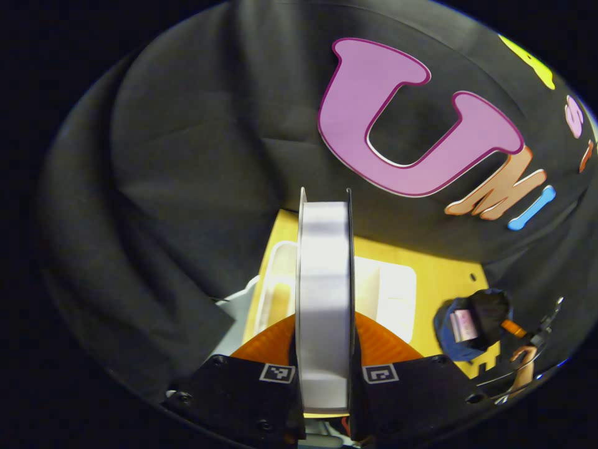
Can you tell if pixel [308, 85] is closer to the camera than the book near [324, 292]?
No

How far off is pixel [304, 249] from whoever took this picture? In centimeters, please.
10.8

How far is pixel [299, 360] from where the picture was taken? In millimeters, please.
77

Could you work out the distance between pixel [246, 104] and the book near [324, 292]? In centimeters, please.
24.8

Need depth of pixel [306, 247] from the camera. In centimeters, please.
10.8

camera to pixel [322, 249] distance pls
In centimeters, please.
10.6

